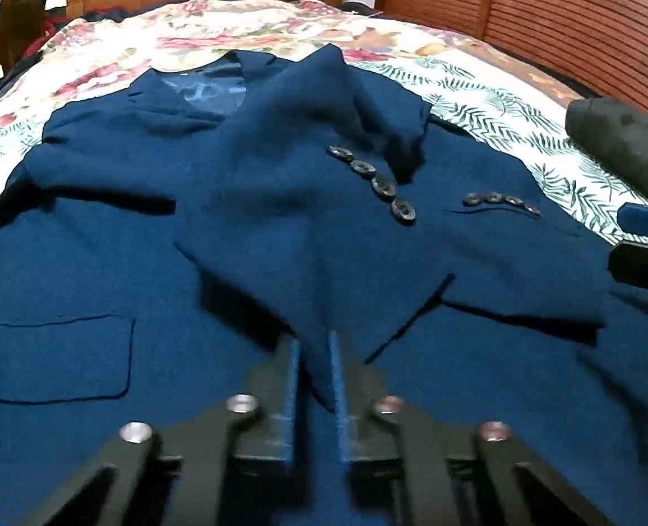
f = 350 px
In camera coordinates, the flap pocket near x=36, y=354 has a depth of 117 mm.
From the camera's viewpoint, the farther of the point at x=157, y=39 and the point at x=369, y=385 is the point at x=157, y=39.
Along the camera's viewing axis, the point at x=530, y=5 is 649 mm out.
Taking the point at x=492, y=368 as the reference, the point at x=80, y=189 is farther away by 60 mm.
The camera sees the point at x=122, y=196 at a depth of 194 mm.
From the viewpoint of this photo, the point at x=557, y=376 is 128 mm away.
